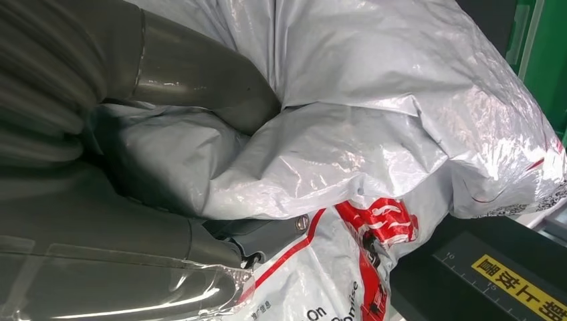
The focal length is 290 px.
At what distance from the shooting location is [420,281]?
0.26 m

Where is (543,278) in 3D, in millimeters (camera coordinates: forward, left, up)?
(230, -210, -92)

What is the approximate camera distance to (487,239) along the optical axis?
0.27m

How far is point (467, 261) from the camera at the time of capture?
0.843ft

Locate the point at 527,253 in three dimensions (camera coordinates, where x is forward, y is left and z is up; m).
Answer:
(0.249, -0.214, -0.078)

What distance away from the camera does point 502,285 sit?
23.4 cm

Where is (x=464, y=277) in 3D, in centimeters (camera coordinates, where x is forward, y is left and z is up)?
(24.7, -15.7, -9.8)

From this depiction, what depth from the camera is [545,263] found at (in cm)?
23.8

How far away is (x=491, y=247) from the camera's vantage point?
261 millimetres

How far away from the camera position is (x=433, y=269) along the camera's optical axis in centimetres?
26.0

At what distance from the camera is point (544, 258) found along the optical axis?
0.24 m

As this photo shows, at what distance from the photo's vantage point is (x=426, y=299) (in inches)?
9.51
